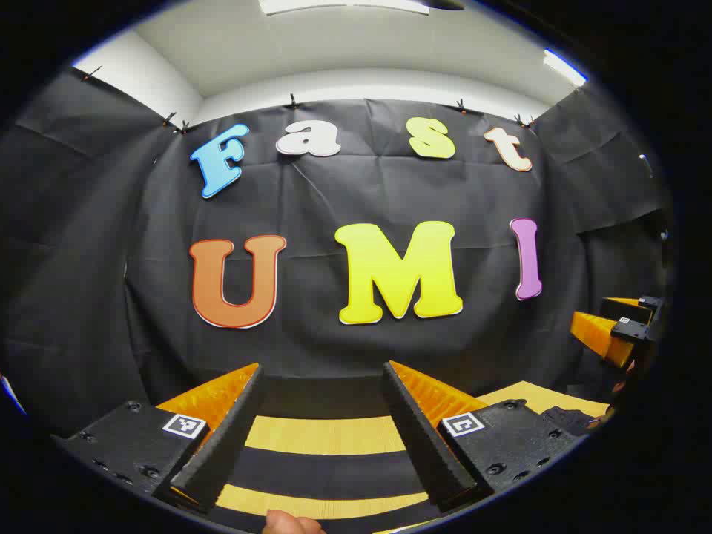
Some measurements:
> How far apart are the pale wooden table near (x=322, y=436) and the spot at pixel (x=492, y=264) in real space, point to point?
around 30 inches
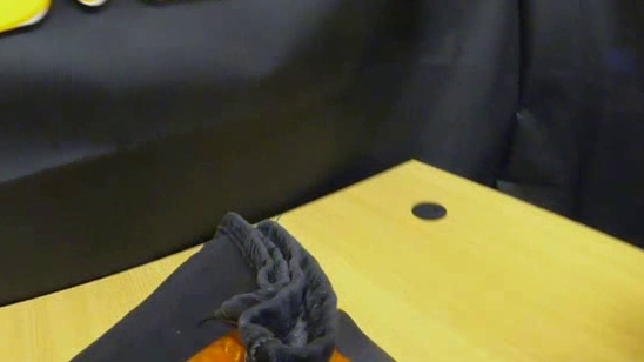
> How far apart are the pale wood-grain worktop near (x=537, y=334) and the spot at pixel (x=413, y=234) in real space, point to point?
around 8 inches
